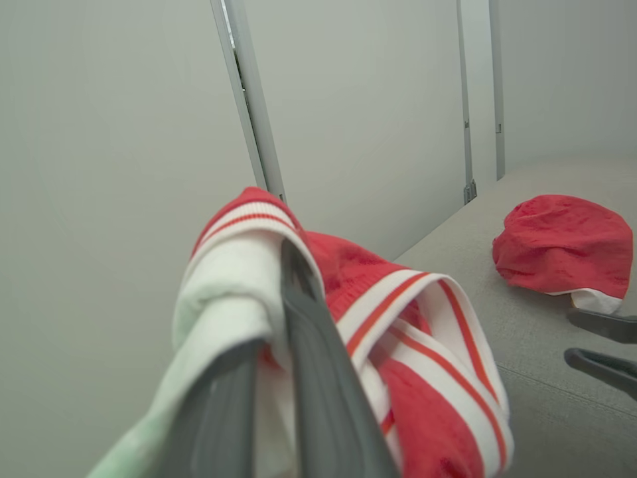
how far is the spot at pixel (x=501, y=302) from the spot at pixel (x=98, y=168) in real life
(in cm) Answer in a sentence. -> The vector from the spot at pixel (x=98, y=168) to the spot at pixel (x=501, y=302) has a length of 66.0 centimeters.
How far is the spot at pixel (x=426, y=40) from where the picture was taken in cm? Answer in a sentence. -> From the lens, the spot at pixel (x=426, y=40) is about 117.2 centimeters away.
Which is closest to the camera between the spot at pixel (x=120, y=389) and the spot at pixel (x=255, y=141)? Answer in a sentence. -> Between the spot at pixel (x=255, y=141) and the spot at pixel (x=120, y=389), the nearer to the camera turns out to be the spot at pixel (x=120, y=389).
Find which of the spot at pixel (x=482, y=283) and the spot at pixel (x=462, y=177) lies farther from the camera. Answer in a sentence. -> In terms of distance to the camera, between the spot at pixel (x=482, y=283) and the spot at pixel (x=462, y=177) the larger belongs to the spot at pixel (x=462, y=177).
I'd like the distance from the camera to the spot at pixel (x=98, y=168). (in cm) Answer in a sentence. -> The range from the camera to the spot at pixel (x=98, y=168) is 50.0 centimeters.
